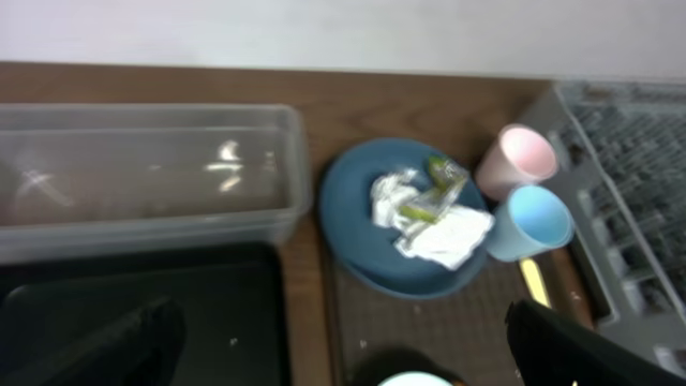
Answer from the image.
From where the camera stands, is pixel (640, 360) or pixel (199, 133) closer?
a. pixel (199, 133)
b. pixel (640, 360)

b. pixel (640, 360)

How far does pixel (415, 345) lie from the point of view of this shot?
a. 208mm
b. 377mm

b. 377mm

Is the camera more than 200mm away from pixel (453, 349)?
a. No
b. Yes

b. Yes

